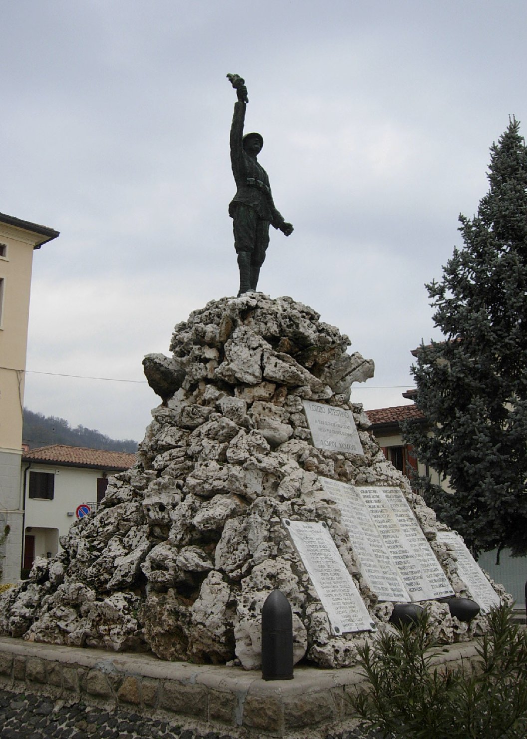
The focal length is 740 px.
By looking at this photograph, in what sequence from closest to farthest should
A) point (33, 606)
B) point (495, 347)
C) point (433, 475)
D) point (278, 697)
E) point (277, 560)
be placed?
point (278, 697) < point (277, 560) < point (33, 606) < point (495, 347) < point (433, 475)

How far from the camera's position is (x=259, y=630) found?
4859 mm

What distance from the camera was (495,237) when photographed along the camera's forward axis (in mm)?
13422

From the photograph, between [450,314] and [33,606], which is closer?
[33,606]

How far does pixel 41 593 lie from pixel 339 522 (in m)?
2.91

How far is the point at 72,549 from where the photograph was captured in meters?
6.92

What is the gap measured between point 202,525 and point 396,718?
2.72 meters

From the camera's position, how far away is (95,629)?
5.92 m

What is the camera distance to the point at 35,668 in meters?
5.62

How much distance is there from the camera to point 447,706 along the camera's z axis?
124 inches

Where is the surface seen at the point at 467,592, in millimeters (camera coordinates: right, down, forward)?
(1872, 2051, 6820)

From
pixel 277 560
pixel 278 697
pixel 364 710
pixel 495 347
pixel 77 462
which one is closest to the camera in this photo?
pixel 364 710

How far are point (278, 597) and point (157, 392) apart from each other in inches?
149

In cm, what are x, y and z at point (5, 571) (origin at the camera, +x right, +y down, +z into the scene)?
(-719, 563, 2067)

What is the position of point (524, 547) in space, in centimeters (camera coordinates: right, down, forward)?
(441, 299, 1253)

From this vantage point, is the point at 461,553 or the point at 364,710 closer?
the point at 364,710

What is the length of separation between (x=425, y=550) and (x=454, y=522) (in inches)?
224

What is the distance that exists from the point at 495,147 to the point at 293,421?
30.7ft

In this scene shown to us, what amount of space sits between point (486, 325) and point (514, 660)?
32.6 feet

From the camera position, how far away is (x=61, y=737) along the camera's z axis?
4.91 metres

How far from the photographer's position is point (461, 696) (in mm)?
3084

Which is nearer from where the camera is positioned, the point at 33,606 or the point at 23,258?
the point at 33,606

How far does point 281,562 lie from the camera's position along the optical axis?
530 centimetres
